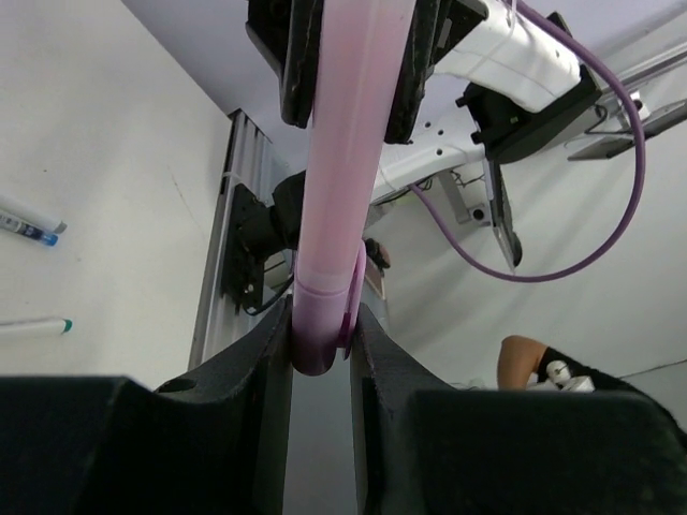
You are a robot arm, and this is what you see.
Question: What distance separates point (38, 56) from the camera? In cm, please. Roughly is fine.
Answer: 41 centimetres

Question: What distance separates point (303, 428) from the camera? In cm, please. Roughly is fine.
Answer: 56 centimetres

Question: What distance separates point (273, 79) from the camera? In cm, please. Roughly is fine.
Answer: 72 centimetres

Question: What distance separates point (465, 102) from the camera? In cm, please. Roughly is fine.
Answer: 46 centimetres

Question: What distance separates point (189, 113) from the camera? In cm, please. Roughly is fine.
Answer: 61 centimetres

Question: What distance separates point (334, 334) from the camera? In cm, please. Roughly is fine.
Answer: 12 centimetres

